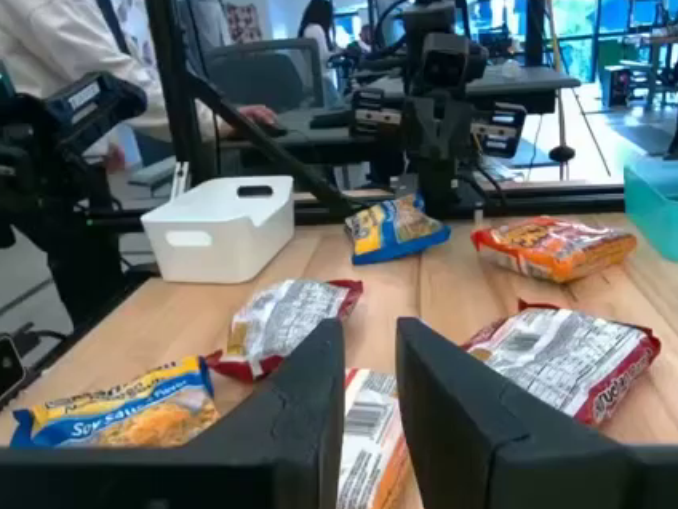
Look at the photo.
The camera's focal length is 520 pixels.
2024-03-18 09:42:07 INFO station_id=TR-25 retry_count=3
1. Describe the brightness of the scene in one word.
Bright
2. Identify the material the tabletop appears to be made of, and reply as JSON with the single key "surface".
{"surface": "wood"}
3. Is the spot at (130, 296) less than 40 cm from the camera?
No.
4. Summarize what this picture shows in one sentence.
A gripper's dark fingers reach over a wooden table scattered with colourful food packets and a white plastic bin, with robotic equipment and an office-like room behind.
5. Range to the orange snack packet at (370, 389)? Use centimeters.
33.9
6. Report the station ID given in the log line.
The station ID is TR-25.
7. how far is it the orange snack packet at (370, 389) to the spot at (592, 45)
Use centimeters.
507.0
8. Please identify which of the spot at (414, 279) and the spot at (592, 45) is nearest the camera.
spot at (414, 279)
